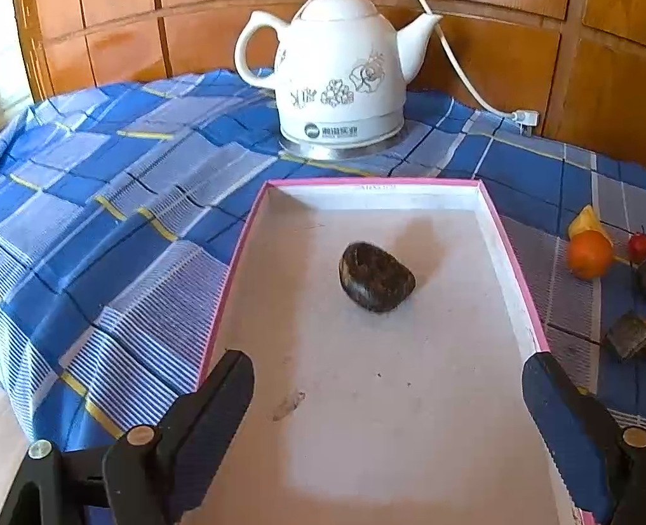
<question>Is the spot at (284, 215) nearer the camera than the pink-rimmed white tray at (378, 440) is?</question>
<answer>no</answer>
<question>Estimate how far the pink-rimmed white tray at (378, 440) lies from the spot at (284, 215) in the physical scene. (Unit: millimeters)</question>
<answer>about 206 mm</answer>
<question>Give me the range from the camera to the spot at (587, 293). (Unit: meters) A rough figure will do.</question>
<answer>about 0.25 m</answer>
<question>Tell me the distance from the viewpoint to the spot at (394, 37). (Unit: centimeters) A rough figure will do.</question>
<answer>about 35 cm</answer>
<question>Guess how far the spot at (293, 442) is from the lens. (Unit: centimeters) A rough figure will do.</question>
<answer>about 19 cm</answer>
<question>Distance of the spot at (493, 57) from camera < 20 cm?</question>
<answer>no</answer>
